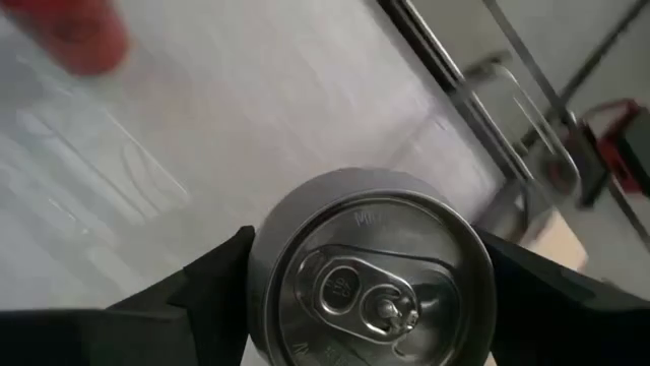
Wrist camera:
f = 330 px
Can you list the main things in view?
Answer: In view are a silver can, black gripper fingers, a pale surface, a blurry red object in one corner, and some metal bars and a red and black object off to the side.
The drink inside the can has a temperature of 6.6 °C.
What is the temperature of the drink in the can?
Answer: The drink's temperature is 6.6 °C.
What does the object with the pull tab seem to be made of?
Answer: It seems to be made of metal, probably aluminium.
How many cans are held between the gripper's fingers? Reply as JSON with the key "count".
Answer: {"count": 1}
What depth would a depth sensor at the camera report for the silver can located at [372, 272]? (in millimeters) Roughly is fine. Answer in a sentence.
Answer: From the lens, the silver can located at [372, 272] is about 81mm away.
